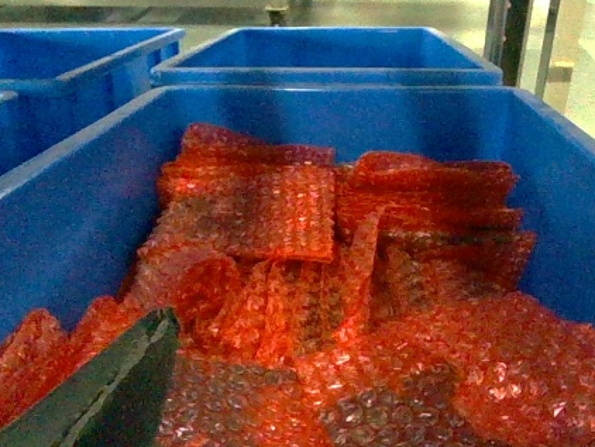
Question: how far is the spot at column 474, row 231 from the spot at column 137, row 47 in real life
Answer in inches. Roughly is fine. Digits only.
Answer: 22

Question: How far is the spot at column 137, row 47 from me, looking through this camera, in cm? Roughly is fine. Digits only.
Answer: 79

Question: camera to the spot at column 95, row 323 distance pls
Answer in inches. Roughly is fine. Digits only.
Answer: 11

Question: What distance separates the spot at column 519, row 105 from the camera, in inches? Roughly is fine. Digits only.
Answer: 19

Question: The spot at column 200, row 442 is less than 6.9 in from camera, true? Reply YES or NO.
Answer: NO.

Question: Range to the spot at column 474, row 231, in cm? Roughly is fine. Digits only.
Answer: 44

